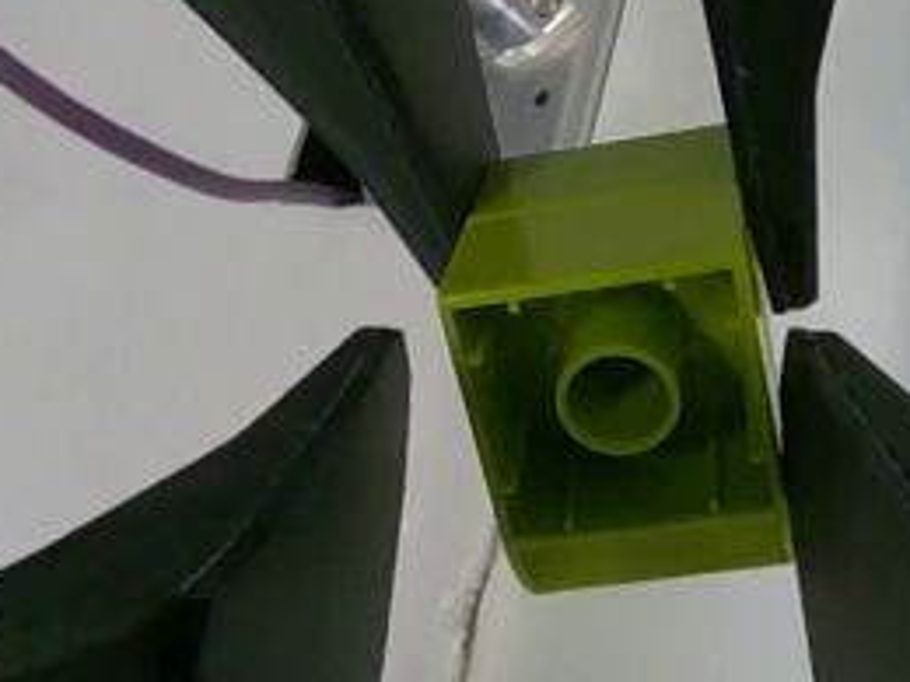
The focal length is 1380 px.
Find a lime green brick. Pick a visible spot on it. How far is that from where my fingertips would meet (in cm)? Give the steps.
Where the fingertips would meet: pixel (591, 367), depth ≈ 14.9 cm
Lime green brick: pixel (603, 292), depth ≈ 14.7 cm
Forward = object depth − fingertip depth = 14.7 − 14.9 = -0.2 cm
Right of the fingertips ≈ 0.1 cm
Down from the fingertips ≈ -0.8 cm
Straight-line distance = √(forward² + right² + down²) = √((-0.2)² + 0.1² + (-0.8)²) = 0.8 cm
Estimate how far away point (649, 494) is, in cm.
15.3
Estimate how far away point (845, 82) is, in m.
0.411
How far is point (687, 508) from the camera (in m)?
0.151
